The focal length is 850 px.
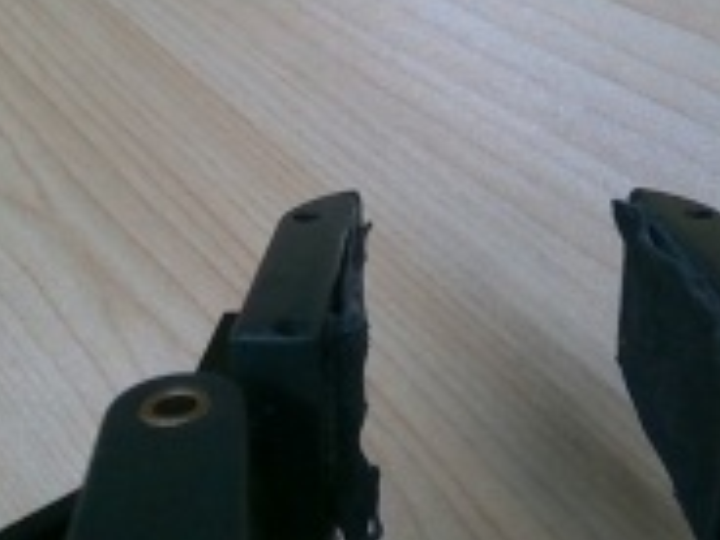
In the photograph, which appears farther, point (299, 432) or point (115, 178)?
point (115, 178)

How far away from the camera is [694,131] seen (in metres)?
0.136

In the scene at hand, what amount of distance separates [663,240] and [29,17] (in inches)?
5.88

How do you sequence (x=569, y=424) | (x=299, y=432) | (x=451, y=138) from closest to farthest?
(x=299, y=432), (x=569, y=424), (x=451, y=138)

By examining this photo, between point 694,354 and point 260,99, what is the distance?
0.105 m

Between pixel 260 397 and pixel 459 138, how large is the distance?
85mm

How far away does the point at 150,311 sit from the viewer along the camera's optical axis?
0.149 m

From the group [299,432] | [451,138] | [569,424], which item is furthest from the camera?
[451,138]

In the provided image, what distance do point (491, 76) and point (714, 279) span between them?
0.276 feet

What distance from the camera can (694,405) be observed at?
0.253 feet

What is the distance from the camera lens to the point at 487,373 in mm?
131

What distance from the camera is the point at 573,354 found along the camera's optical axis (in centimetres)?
12.9

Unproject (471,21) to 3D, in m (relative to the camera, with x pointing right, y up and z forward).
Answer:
(0.021, 0.046, 0.154)

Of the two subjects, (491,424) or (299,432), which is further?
(491,424)

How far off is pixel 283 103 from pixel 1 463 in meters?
0.077

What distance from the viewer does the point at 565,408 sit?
126 millimetres

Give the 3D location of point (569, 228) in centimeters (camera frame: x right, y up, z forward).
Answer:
(3.4, 0.7, 13.6)

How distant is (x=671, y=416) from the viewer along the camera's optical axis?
83mm

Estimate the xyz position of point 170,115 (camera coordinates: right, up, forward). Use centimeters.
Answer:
(-3.6, 3.0, 16.4)

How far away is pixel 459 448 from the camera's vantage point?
0.128m

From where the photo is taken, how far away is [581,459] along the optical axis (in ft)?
0.405

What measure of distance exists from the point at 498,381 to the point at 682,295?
55 mm

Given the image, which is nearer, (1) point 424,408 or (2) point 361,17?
(1) point 424,408
